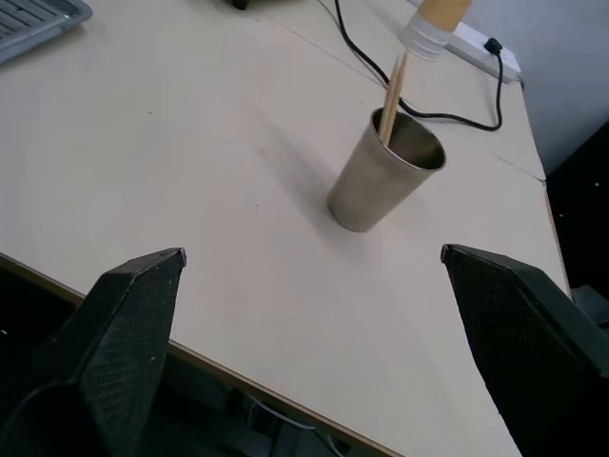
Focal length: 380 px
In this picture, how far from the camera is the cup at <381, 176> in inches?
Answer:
10.0
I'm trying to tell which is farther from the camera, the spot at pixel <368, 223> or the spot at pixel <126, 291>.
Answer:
spot at pixel <368, 223>
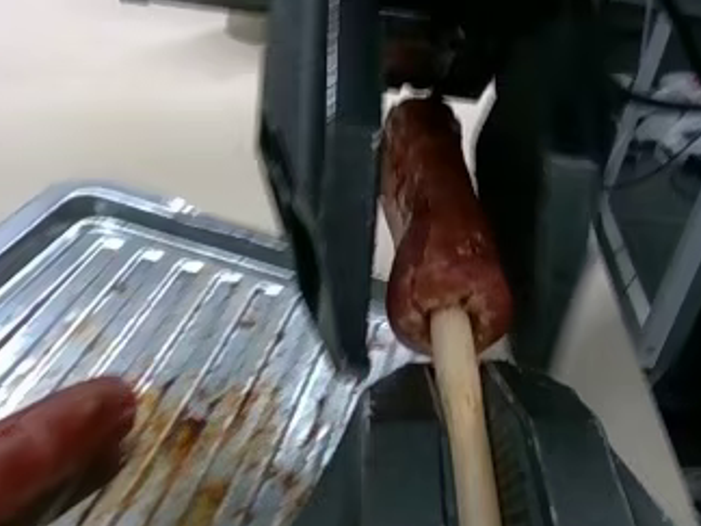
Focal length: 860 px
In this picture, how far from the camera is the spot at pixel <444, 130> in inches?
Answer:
5.7
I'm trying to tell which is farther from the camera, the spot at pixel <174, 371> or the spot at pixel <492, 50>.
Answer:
spot at pixel <174, 371>
